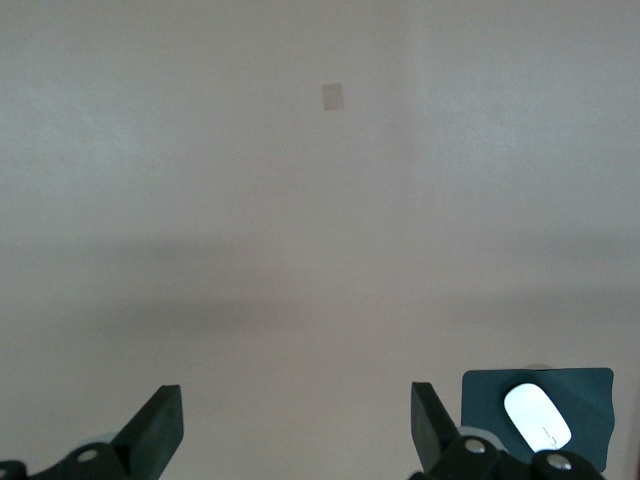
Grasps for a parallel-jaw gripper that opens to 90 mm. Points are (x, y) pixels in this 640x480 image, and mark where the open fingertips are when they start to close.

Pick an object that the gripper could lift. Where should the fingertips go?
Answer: [[506, 427], [556, 397]]

